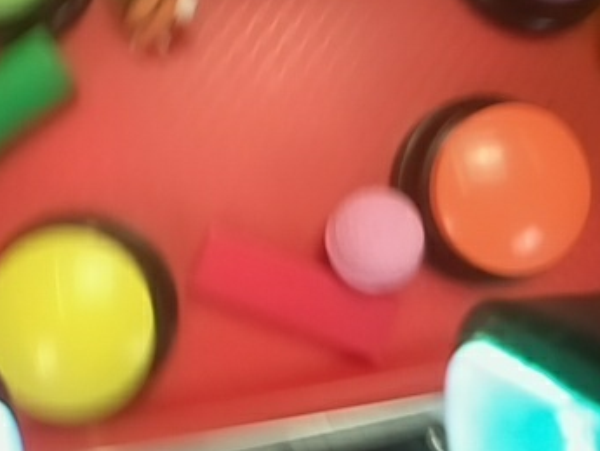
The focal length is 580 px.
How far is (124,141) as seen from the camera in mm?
257

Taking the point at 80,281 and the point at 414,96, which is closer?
the point at 80,281

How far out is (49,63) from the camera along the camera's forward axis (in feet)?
0.741

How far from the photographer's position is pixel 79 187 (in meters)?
0.254

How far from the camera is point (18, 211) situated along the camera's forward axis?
0.250 meters

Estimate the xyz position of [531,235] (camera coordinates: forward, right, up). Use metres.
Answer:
(0.267, 0.104, -0.005)

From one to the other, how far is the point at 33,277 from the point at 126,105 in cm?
8.8

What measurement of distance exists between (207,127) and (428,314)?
0.455 ft

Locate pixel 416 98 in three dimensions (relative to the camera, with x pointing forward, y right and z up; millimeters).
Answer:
(282, 57, 62)

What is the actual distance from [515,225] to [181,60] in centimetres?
17.0

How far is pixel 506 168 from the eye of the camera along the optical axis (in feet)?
0.862

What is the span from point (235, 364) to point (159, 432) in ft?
0.149

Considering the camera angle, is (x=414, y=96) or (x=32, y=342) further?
(x=414, y=96)

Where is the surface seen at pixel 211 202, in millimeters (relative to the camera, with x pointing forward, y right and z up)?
(264, -41, 10)

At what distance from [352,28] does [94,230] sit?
154 mm

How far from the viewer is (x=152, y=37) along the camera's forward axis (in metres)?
0.240

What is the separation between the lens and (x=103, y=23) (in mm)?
255

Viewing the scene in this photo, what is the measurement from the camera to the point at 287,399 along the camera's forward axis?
26.7cm

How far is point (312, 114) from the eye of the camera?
272mm

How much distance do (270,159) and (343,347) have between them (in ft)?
0.304
